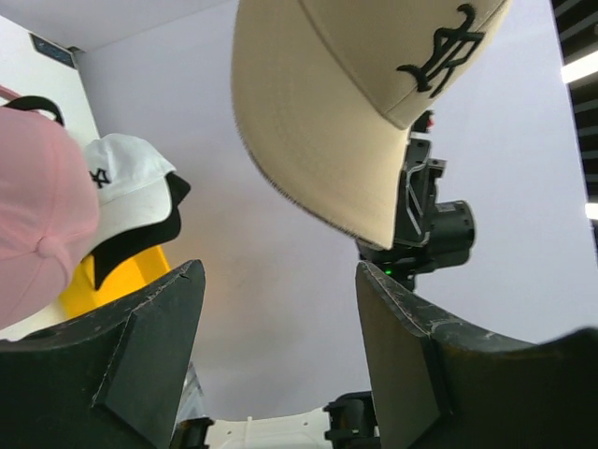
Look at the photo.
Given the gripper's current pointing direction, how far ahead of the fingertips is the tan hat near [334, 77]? around 9.2 cm
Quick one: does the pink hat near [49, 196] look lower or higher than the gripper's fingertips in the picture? higher
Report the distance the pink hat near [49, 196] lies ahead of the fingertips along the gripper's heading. around 9.1 cm
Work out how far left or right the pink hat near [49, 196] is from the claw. 16.2 cm left
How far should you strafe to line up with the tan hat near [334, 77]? 2.6 cm right
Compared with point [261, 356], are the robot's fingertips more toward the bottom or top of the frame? top
